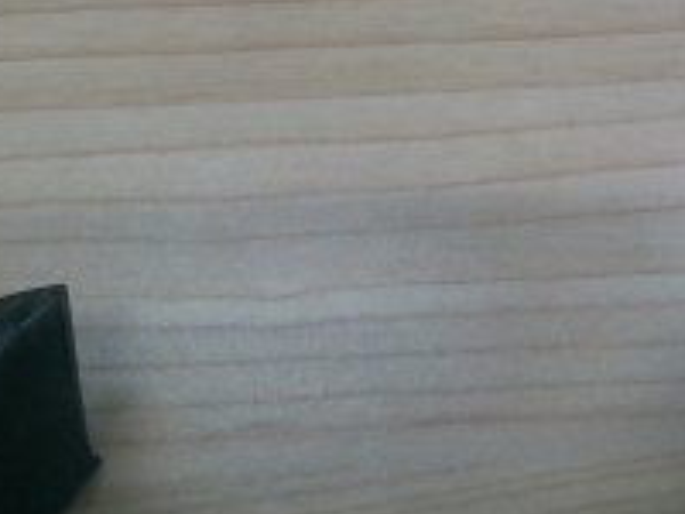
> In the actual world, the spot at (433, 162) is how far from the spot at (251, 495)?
approx. 5.7 cm
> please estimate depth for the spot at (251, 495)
approx. 9.5 cm
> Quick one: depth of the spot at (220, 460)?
approx. 9.7 cm
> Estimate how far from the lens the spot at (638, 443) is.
approx. 9.6 cm
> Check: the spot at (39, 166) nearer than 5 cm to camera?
no
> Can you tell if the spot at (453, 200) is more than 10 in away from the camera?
no
